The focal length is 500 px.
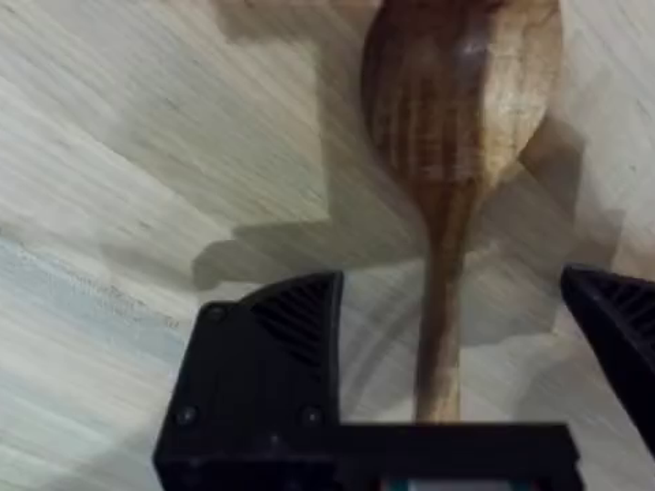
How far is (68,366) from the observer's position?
0.662ft

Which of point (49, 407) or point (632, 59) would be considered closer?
point (632, 59)

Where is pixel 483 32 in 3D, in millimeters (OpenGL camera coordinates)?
(52, 71, -165)

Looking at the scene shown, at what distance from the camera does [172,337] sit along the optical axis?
0.20 meters

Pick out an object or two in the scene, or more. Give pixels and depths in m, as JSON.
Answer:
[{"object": "spoon", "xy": [459, 150], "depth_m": 0.182}, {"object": "tabletop", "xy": [70, 164], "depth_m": 0.168}]

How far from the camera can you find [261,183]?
0.18 metres

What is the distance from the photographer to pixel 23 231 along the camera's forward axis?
17.5cm

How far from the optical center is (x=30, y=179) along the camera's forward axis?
0.17 metres

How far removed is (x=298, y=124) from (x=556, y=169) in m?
0.11

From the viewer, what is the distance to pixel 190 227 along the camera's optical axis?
0.608 ft

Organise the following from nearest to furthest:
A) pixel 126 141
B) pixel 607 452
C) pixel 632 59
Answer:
pixel 126 141
pixel 632 59
pixel 607 452

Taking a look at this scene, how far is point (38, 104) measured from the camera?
0.521 ft

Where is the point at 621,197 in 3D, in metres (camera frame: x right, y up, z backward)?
(0.128, 0.021, -0.214)

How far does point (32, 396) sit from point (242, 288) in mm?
97

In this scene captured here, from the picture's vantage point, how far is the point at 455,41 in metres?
0.17

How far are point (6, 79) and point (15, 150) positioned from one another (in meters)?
0.02

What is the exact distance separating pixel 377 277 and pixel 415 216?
31 millimetres
